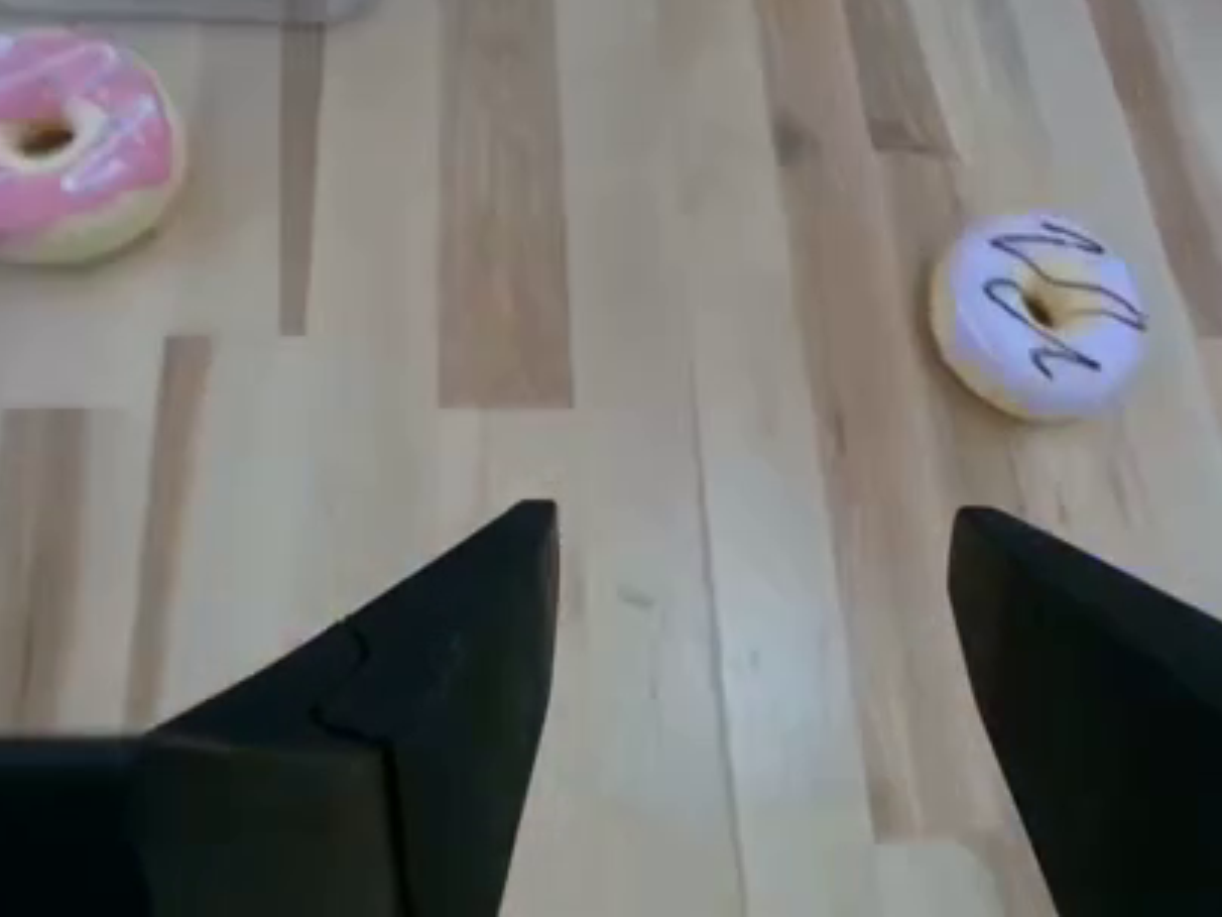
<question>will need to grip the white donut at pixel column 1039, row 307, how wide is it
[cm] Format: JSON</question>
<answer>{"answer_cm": 8.0}</answer>
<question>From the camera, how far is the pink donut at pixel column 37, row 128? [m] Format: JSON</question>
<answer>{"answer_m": 0.319}</answer>
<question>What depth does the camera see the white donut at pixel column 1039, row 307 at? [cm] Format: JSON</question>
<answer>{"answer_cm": 38.2}</answer>
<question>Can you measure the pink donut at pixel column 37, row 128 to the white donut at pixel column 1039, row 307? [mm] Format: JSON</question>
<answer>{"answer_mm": 362}</answer>
